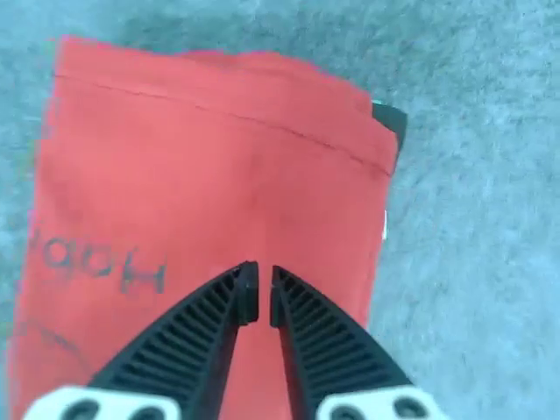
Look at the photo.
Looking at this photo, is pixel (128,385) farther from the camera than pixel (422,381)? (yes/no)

no

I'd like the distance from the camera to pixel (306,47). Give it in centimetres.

21.8 cm

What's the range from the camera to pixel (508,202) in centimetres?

25.0 cm

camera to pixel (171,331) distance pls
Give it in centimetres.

9.8 cm

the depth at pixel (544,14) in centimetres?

23.8 cm

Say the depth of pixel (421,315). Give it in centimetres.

25.1 cm

